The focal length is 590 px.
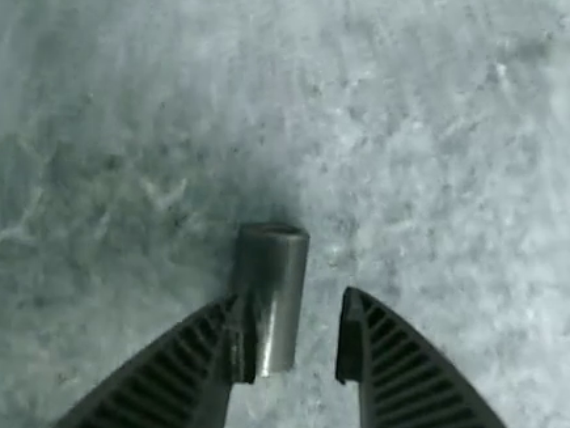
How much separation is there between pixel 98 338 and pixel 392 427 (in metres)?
0.100

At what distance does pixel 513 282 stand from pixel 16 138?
0.137m

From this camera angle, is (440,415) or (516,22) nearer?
(440,415)

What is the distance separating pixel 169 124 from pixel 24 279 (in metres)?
0.059

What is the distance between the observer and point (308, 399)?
0.157m

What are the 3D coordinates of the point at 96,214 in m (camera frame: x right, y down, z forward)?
(-0.051, 0.000, 0.162)

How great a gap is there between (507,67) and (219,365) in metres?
0.100

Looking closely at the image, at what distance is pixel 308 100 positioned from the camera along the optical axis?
153 mm

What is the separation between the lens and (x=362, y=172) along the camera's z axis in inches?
5.96

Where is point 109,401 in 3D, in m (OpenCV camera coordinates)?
(-0.026, 0.028, 0.091)

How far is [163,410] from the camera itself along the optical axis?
0.304 feet

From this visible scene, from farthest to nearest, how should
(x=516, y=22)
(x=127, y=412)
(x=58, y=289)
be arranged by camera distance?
(x=58, y=289)
(x=516, y=22)
(x=127, y=412)

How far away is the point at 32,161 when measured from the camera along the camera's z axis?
0.164 m

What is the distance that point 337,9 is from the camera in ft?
0.493

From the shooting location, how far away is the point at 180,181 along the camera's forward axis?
0.520 feet

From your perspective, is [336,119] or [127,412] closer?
[127,412]

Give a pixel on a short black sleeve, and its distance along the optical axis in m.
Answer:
(270,295), 0.138 m

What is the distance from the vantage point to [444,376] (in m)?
0.099
